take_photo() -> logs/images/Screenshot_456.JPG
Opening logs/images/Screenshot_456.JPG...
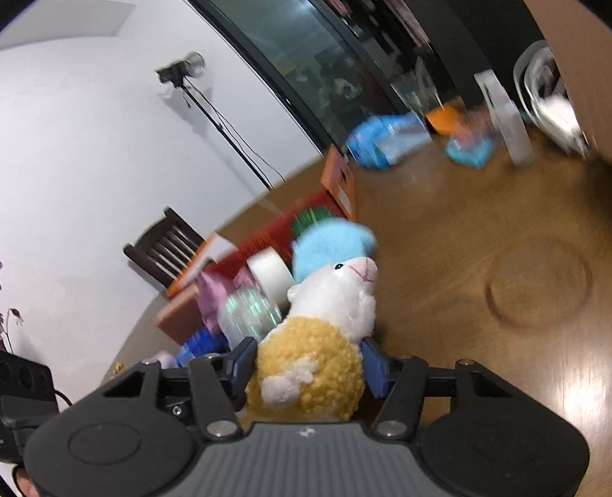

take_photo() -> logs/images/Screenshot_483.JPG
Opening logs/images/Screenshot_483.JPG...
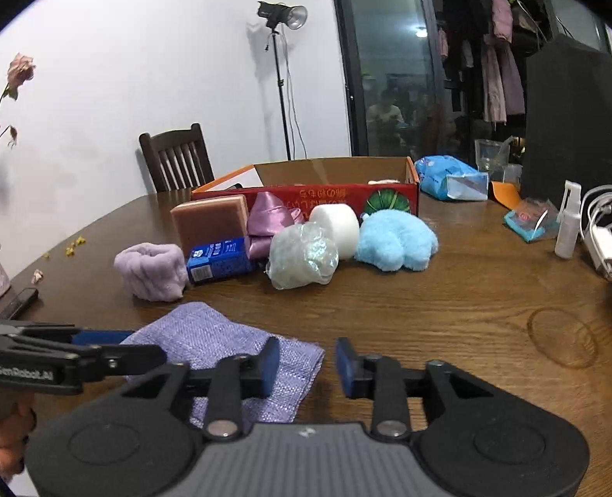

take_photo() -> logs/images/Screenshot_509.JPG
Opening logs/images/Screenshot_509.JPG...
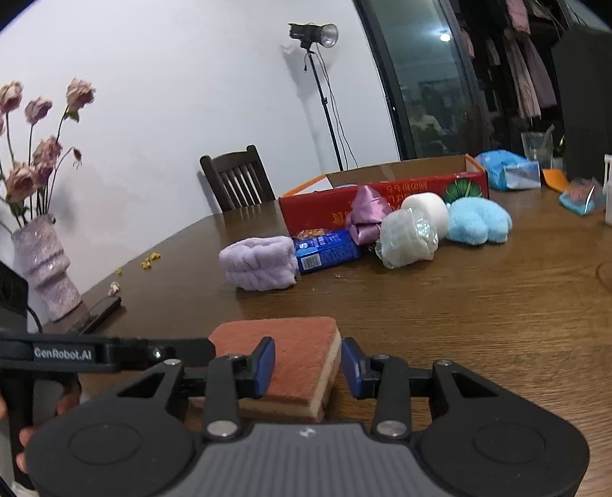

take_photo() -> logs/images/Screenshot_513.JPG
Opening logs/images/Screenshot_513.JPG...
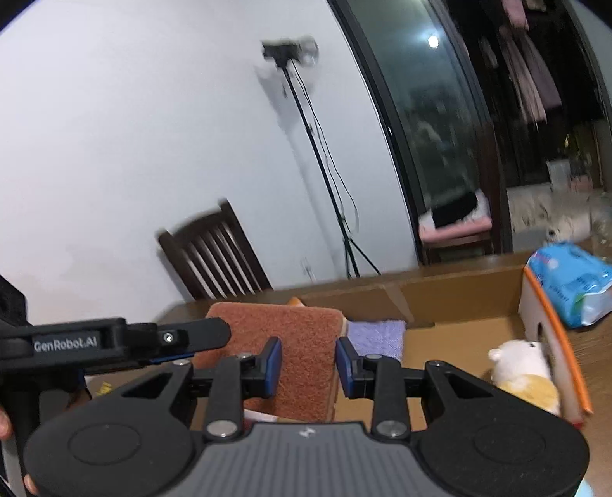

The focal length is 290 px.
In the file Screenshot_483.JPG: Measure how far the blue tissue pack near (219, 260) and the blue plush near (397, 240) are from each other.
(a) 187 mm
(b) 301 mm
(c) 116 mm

a

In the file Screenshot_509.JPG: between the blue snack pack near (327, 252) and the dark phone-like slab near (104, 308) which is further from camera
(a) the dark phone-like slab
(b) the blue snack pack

a

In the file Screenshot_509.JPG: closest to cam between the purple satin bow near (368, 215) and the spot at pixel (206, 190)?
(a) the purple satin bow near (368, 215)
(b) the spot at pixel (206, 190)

a

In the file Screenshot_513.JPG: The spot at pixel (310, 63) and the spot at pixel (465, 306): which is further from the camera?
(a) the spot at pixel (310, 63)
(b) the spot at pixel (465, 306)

a

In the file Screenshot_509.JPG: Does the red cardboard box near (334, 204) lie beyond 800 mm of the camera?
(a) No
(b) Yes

a

